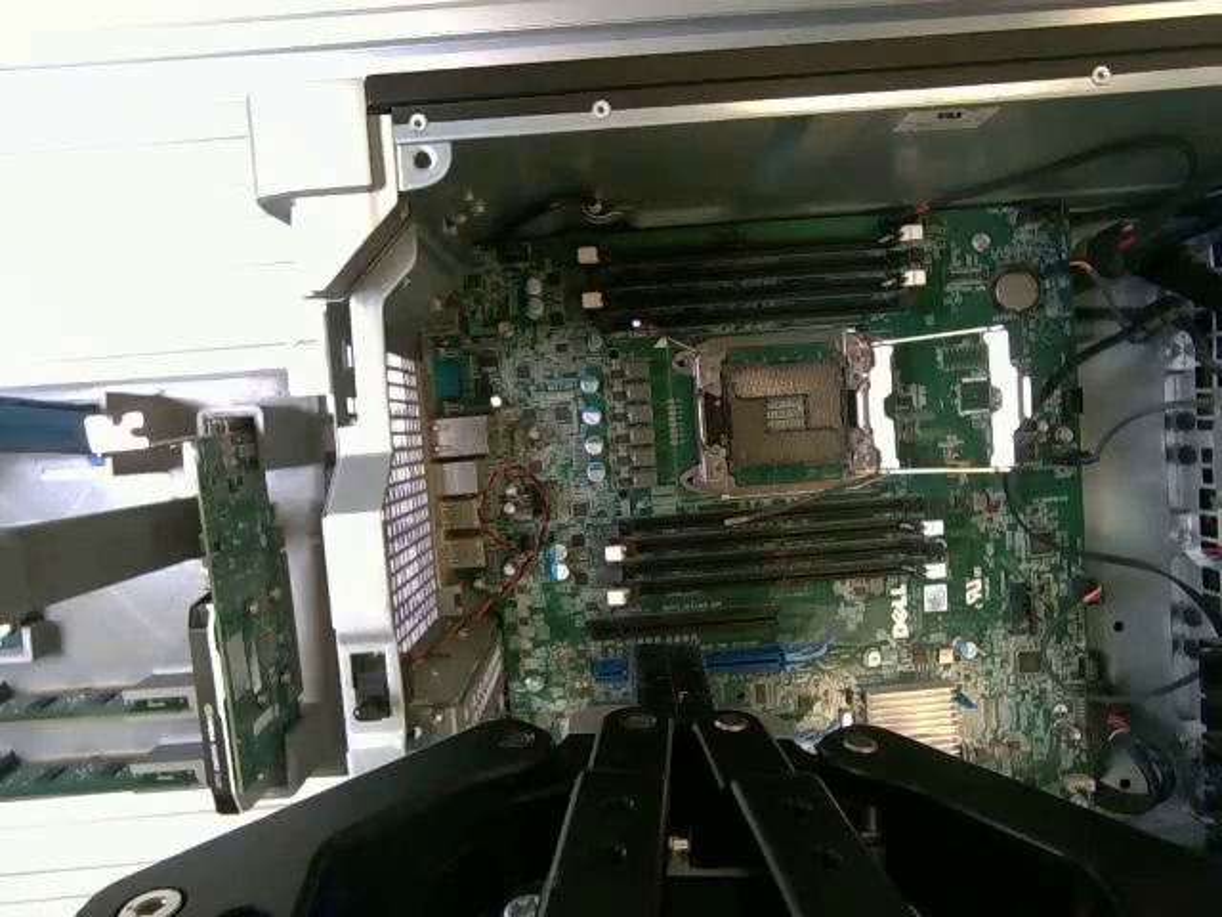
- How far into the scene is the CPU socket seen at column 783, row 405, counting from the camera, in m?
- Depth: 0.355 meters.
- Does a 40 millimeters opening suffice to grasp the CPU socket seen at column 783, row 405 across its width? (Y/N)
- N
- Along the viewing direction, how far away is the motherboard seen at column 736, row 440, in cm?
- Roughly 35.5 centimeters.
